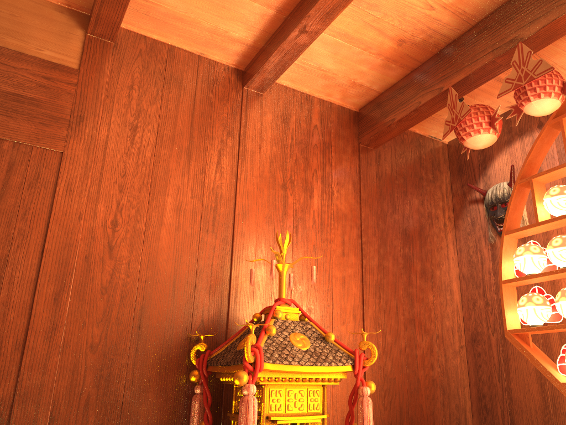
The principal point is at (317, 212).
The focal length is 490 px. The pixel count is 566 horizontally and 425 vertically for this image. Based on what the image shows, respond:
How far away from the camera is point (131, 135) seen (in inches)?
90.6

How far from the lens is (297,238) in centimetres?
264

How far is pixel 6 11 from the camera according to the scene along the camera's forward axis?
2151mm

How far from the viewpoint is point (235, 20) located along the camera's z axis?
240 cm

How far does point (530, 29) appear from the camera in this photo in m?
2.12

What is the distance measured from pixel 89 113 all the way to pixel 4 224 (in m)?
0.61

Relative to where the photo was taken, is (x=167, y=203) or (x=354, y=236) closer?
(x=167, y=203)

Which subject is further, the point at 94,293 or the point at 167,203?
the point at 167,203

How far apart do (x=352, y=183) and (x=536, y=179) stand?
1.09 metres

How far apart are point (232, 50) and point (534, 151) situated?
5.27 feet

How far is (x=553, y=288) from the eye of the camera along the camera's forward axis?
8.81 feet

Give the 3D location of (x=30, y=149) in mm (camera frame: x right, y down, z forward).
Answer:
(-1202, -266, 2050)

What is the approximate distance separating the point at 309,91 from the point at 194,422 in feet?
6.31

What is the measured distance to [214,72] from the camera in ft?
8.71

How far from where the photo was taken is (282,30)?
2.39 metres

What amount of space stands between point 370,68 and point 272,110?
60cm

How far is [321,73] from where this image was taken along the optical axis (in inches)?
111

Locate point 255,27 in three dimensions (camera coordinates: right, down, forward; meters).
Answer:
(-0.31, -0.92, 2.45)

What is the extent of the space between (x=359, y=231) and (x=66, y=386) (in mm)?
1681

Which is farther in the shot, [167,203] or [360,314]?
[360,314]

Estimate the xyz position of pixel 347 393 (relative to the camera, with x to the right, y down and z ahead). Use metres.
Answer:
(0.16, 0.94, 2.55)

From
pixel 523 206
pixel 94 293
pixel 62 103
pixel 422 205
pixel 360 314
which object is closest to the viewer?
pixel 94 293

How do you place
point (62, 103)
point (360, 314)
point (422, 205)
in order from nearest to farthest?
point (62, 103)
point (360, 314)
point (422, 205)
